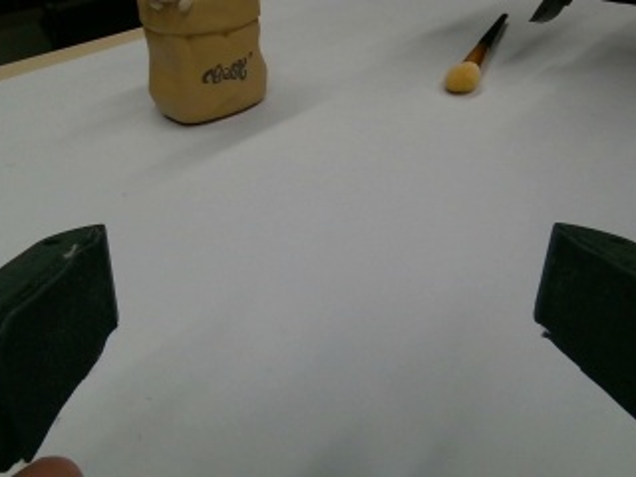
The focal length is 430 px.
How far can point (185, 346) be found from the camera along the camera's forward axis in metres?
0.17

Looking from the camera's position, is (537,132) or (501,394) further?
(537,132)

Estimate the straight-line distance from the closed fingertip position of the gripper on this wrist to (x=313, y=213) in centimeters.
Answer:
11.5

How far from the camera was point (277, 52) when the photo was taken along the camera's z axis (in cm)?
39.0

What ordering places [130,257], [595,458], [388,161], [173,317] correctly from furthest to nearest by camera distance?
[388,161], [130,257], [173,317], [595,458]

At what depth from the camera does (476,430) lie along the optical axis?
0.15 metres

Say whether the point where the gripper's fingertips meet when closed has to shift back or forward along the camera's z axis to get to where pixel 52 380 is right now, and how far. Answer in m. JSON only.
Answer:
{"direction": "back", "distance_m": 0.041}

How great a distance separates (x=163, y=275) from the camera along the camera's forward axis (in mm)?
193

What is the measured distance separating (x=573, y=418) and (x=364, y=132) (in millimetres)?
198

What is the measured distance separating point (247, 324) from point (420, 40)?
34.7 centimetres

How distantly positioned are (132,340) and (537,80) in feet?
1.14

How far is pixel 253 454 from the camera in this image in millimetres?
138

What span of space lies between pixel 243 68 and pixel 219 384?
0.21 meters

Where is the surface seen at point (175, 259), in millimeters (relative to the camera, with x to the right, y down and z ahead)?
(-67, 10, 201)

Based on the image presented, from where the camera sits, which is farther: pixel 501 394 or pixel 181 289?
pixel 181 289

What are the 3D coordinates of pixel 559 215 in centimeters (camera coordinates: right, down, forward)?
(12.4, -1.2, 22.7)

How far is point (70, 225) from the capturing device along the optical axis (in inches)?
8.55

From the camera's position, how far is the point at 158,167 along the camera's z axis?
0.838ft

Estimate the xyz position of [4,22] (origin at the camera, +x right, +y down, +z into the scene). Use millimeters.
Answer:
(-976, -673, 1287)

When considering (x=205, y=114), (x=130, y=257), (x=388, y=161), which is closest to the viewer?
(x=130, y=257)

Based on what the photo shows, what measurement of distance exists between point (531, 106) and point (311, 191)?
7.37 inches

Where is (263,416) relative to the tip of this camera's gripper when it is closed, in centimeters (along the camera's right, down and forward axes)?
(-2.3, 5.9, 3.6)

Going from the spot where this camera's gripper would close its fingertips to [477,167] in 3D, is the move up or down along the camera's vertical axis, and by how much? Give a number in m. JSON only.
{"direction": "up", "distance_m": 0.044}

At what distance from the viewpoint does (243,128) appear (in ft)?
0.95

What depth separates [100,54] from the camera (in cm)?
38.9

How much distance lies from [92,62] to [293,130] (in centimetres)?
22.4

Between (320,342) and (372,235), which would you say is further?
(372,235)
